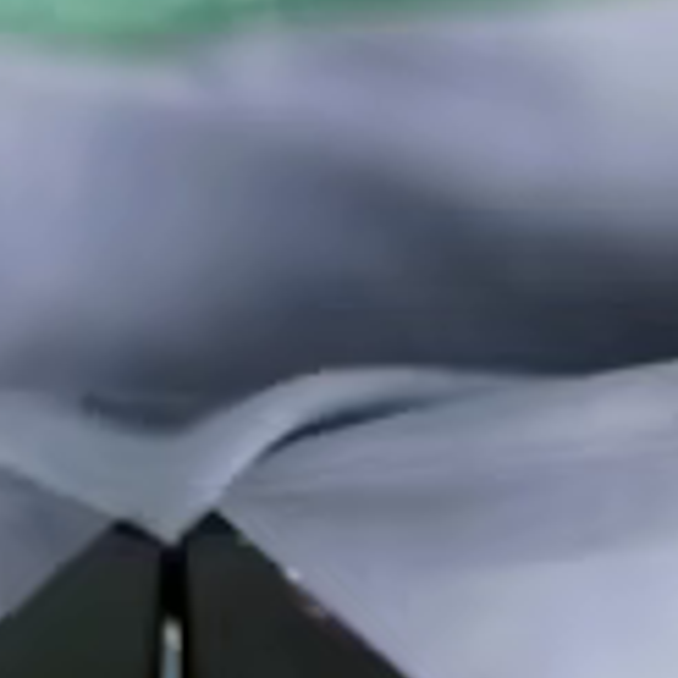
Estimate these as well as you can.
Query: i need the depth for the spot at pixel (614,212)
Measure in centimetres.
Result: Close to 25.7 centimetres.
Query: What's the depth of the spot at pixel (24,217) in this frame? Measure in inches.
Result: Maybe 9.5 inches.
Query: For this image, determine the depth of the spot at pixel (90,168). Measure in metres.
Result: Estimated at 0.242 metres.
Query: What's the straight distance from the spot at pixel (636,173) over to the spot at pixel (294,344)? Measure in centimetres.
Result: Close to 7.2 centimetres.
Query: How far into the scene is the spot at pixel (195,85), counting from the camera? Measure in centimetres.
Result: 24.3 centimetres, roughly.
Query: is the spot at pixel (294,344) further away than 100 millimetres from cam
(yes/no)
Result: yes
